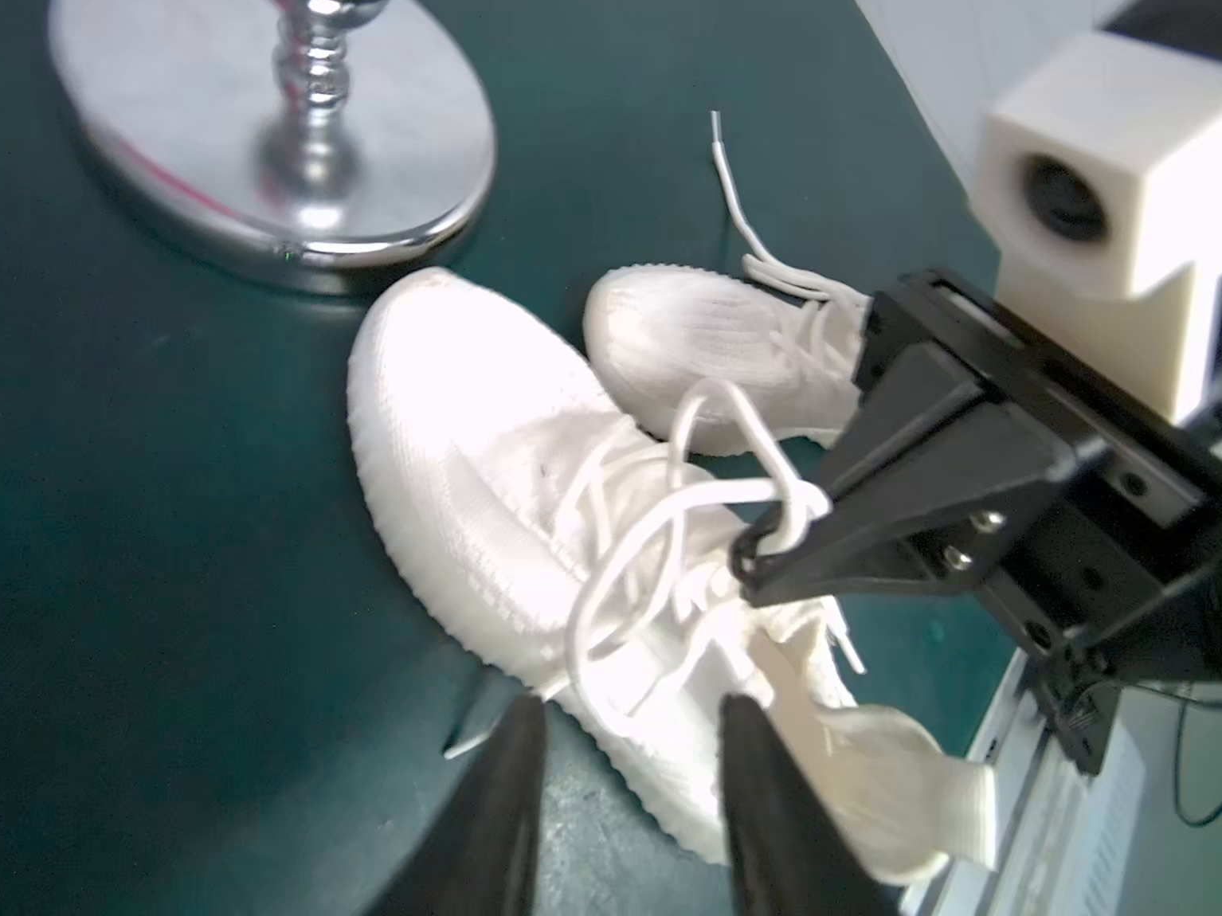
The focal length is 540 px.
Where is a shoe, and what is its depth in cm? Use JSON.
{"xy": [554, 529], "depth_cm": 17.5}
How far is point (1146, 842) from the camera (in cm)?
34.6
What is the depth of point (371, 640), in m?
0.17
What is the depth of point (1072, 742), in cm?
32.7
